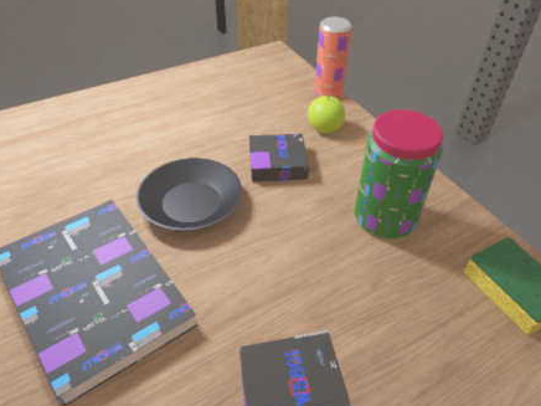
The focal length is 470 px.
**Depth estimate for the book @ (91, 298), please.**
535 mm

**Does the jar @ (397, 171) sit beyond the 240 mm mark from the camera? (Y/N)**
Y

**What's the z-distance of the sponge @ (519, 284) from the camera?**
535 mm

